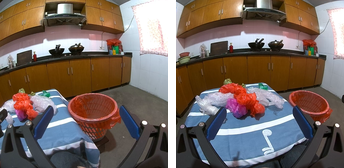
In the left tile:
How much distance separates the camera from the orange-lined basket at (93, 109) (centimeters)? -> 57.7
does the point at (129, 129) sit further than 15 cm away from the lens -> No
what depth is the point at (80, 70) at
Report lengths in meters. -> 1.345
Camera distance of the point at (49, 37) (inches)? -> 56.9
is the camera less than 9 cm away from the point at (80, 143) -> No
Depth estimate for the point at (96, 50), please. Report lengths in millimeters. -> 1900
